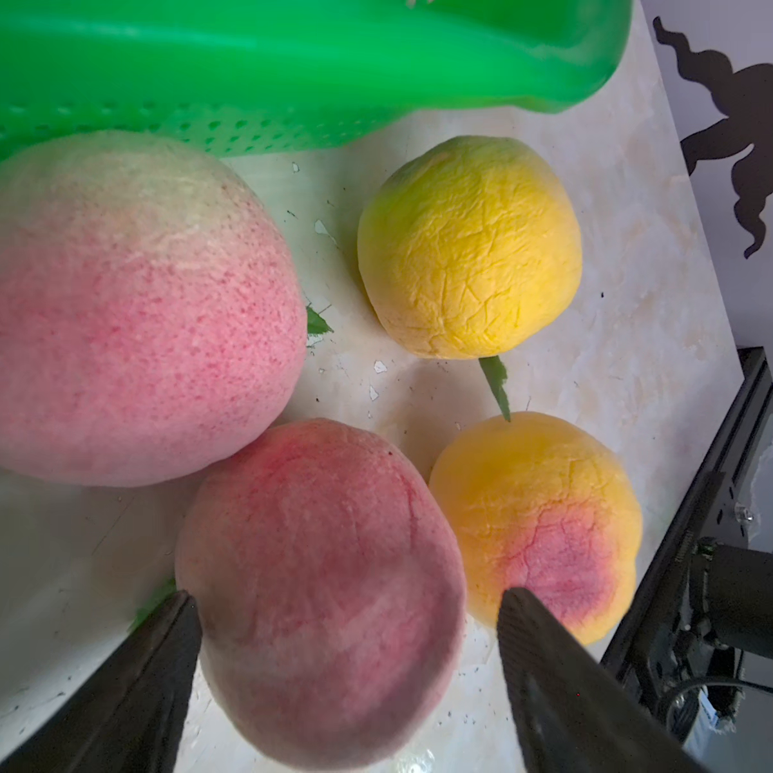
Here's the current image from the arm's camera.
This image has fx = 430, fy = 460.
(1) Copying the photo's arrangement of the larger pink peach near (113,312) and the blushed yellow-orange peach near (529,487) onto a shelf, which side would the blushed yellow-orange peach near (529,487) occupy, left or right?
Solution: Right.
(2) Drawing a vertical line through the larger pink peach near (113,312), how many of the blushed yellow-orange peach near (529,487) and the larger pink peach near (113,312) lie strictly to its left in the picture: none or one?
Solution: None.
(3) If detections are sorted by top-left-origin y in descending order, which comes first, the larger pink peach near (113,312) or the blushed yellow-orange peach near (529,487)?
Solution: The blushed yellow-orange peach.
